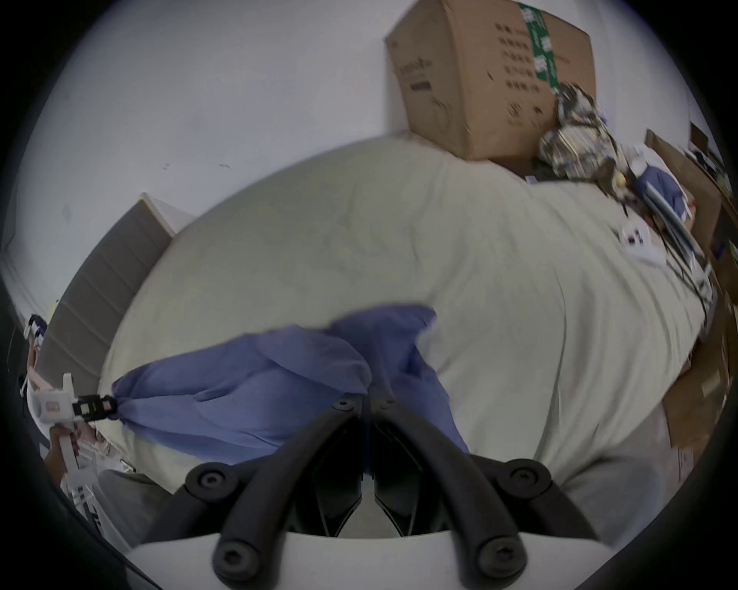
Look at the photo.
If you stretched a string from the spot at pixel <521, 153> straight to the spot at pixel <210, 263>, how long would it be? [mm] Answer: 876mm
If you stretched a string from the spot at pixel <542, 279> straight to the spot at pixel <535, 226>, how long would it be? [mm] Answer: 110mm
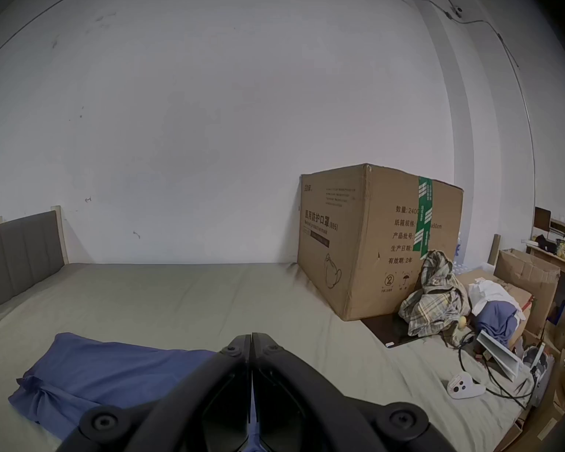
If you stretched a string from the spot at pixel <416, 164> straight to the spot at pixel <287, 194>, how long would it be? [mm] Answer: 990mm
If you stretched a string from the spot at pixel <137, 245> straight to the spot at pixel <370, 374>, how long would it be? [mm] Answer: 1224mm
